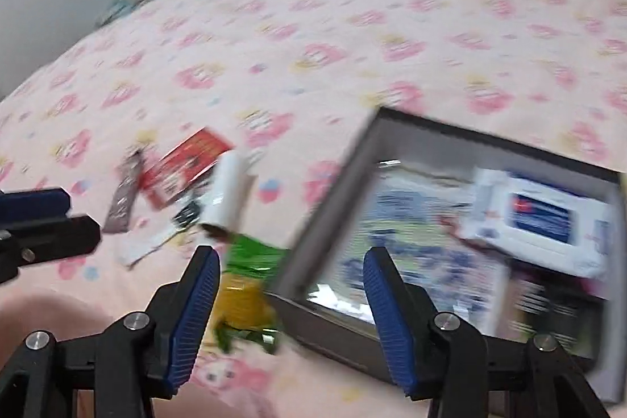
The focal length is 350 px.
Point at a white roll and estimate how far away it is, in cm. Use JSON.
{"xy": [229, 195], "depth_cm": 39.9}
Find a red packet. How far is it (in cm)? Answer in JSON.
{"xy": [186, 165], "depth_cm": 47.1}
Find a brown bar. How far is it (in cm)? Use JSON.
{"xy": [124, 195], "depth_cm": 44.4}
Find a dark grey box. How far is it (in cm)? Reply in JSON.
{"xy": [323, 205], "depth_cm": 29.1}
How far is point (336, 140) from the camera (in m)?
0.47
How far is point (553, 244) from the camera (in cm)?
24.8
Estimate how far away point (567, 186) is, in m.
0.28
